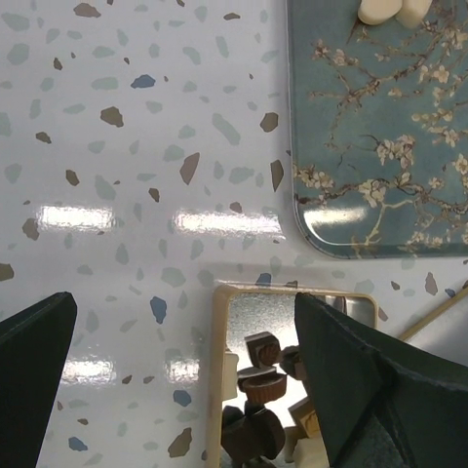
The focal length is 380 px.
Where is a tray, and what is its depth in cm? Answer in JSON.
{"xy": [400, 109], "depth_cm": 33.4}
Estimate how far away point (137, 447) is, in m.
0.29
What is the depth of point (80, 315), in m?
0.29
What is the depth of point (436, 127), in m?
0.34
